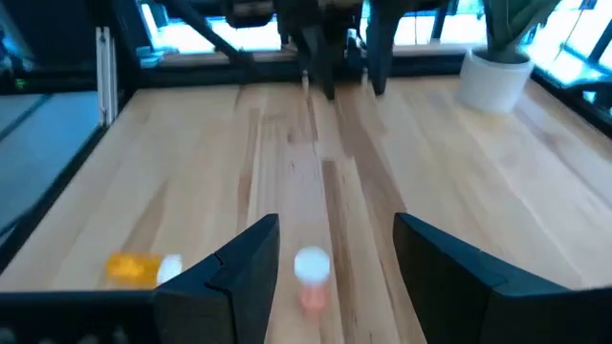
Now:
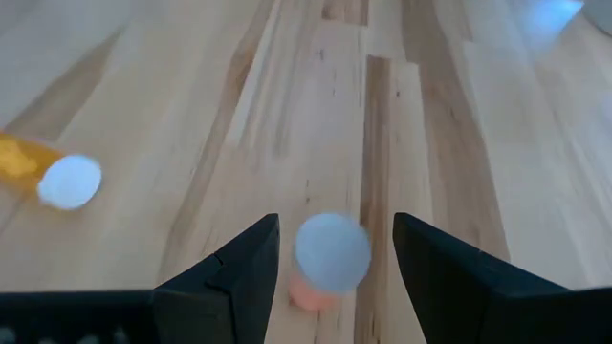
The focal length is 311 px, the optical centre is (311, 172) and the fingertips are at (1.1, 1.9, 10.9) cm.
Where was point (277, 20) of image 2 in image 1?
[261, 151]
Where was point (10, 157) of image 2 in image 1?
[130, 266]
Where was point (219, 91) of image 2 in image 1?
[235, 204]
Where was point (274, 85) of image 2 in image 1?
[268, 192]
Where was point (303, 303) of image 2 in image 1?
[306, 303]
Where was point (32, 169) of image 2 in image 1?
[142, 270]
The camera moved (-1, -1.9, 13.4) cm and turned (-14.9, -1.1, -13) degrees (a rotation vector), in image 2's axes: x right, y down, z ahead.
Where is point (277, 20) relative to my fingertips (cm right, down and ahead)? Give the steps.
In image 1: (261, 151)
Lens distortion: small
Corrected for the turn = (261, 151) rotated by (14.9, 1.1, 13) degrees = (280, 56)
Disparity in y = 56 - 20 = 36 px
Pixels from centre = 56 - 172 = -116 px
Depth = (focal length * move down - pixels from centre * move ahead) / disparity = (311 * (-1.9) - (-116) * 13.4) / 36 = (-590.9 - (-1554.4)) / 36 = 963.5 / 36 = 26.8 cm
Right of the camera = (x - centre x) * depth / focal length = (277 - 311) * 26.8 / 311 = -2.9 cm
Down from the camera = (y - centre y) * depth / focal length = (20 - 172) * 26.8 / 311 = -13.1 cm
Offset = (right, down, depth) - fingertips = (-2.9, -13.1, 26.8) - (1.1, 1.9, 10.9) = (-4.0, -15.0, 15.9) cm
If I closed now, would that point be between the fingertips? no
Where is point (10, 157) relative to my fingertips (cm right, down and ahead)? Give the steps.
In image 1: (130, 266)
Lens distortion: small
Corrected for the turn = (130, 266) rotated by (14.9, 1.1, 13) degrees = (136, 142)
Disparity in x = 136 - 10 = 126 px
Pixels from centre = 136 - 311 = -175 px
Depth = (focal length * move right - pixels from centre * move ahead) / disparity = (311 * (-1) - (-175) * 13.4) / 126 = (-311 - (-2345)) / 126 = 2034 / 126 = 16.1 cm
Right of the camera: about -15.8 cm
Down from the camera: about -0.8 cm
Offset = (right, down, depth) - fingertips = (-15.8, -0.8, 16.1) - (1.1, 1.9, 10.9) = (-16.9, -2.7, 5.2) cm
If I closed now, would that point be between the fingertips? no
